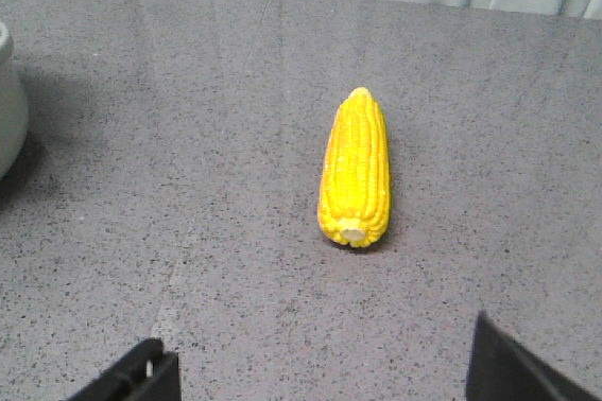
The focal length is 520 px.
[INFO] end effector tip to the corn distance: 26.4 centimetres
